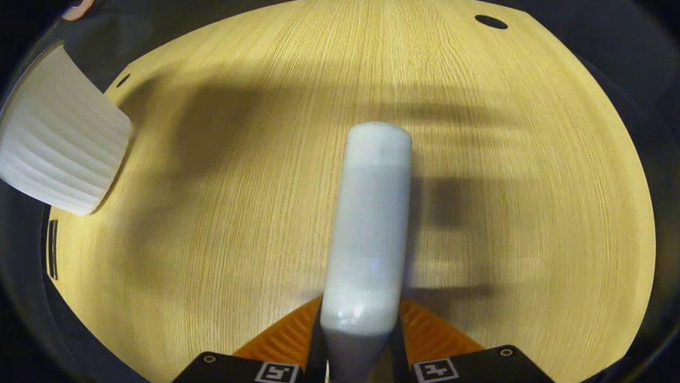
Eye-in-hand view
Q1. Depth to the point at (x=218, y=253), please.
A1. It's 6.3 inches away.

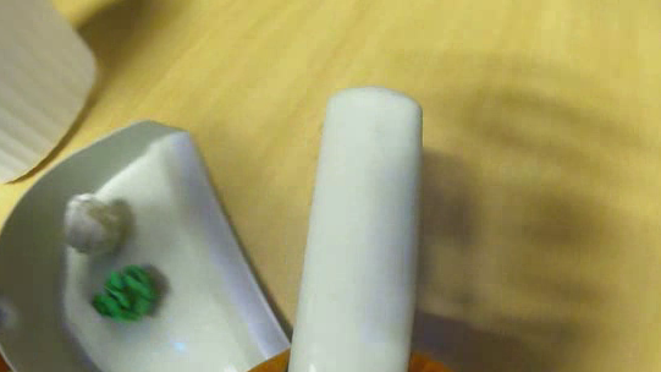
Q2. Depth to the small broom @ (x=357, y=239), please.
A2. It's 4.3 inches away.

